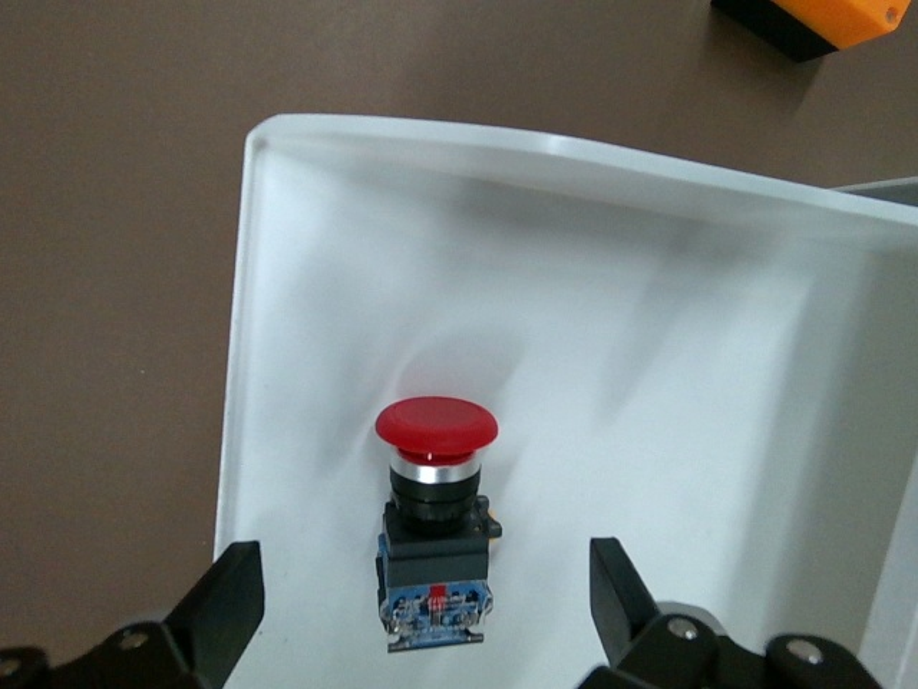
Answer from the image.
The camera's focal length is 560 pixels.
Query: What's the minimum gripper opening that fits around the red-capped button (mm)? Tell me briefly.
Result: Approximately 36 millimetres.
